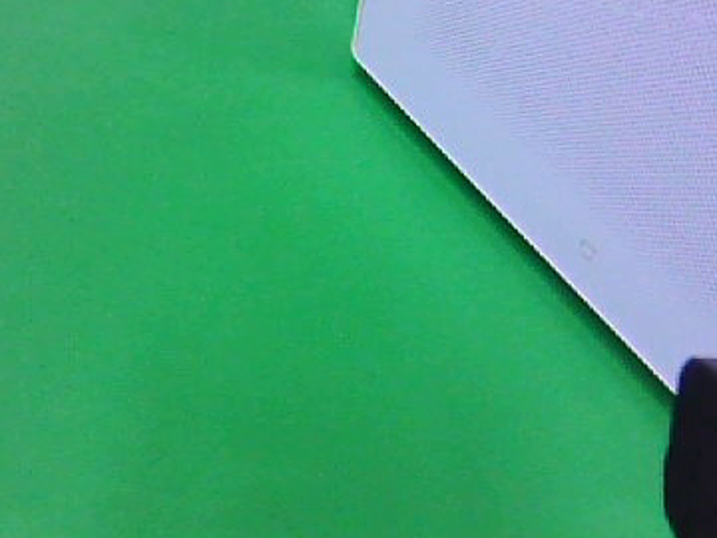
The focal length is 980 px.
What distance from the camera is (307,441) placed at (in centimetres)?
41.2

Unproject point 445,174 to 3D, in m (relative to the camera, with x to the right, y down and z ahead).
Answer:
(0.045, -0.049, 0.508)

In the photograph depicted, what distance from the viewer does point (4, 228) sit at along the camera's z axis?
45.3 cm

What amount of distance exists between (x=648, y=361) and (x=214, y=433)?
190 millimetres

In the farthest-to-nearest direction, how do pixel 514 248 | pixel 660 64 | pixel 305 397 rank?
pixel 514 248
pixel 305 397
pixel 660 64

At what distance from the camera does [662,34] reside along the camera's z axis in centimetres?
36.1

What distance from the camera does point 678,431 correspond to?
125 mm

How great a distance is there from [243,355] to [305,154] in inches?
4.86

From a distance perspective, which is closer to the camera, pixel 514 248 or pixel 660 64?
pixel 660 64

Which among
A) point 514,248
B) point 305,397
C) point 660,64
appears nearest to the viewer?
point 660,64

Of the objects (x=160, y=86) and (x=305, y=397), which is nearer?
(x=305, y=397)

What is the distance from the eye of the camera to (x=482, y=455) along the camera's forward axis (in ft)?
1.374

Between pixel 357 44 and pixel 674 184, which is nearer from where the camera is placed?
pixel 674 184

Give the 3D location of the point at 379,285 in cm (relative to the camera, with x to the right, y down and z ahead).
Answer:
(1.0, 0.8, 46.2)

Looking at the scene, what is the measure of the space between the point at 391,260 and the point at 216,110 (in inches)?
5.06

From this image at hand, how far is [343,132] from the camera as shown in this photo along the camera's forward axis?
0.516 meters

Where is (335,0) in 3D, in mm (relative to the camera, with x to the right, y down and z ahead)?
(-13, -161, 580)

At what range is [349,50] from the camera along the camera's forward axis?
55.5 cm

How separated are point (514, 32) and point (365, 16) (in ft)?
0.359

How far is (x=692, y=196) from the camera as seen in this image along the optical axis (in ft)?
1.260

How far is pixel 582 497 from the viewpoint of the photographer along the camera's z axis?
16.33 inches

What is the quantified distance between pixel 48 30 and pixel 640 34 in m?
0.328

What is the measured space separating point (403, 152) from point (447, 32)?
0.077 metres
